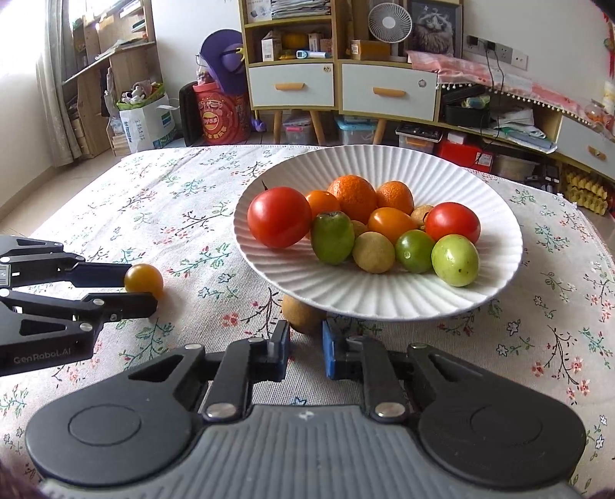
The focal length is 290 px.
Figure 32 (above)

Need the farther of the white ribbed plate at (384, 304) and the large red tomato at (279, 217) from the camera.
the large red tomato
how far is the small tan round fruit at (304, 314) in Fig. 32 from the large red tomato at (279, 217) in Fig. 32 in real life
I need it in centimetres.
approx. 5.5 cm
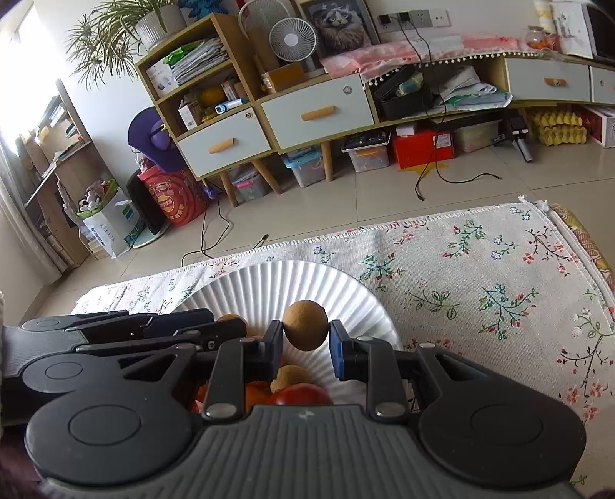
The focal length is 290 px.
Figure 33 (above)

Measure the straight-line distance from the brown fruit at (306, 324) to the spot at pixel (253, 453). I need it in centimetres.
approx. 9.4 cm
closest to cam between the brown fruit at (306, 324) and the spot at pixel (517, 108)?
the brown fruit at (306, 324)
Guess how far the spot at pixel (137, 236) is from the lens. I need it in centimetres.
approx. 149.1 cm
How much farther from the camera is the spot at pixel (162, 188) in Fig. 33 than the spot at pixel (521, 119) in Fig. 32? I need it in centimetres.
43.0 cm
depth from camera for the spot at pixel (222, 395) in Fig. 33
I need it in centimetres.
approx. 6.2 cm
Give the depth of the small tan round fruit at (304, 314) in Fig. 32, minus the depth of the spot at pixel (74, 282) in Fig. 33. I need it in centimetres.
-139.6 cm
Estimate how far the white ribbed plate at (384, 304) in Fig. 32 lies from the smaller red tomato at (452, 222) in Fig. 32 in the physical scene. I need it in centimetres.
approx. 7.2 cm
